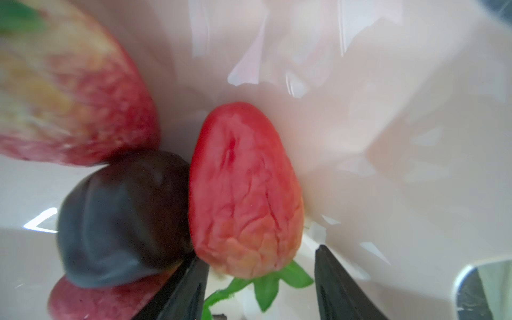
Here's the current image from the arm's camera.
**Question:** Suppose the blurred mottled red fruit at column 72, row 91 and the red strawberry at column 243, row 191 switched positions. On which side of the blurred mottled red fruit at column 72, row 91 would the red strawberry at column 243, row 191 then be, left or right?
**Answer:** Left.

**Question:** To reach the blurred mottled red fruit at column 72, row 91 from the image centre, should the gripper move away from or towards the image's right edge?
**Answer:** Away from.

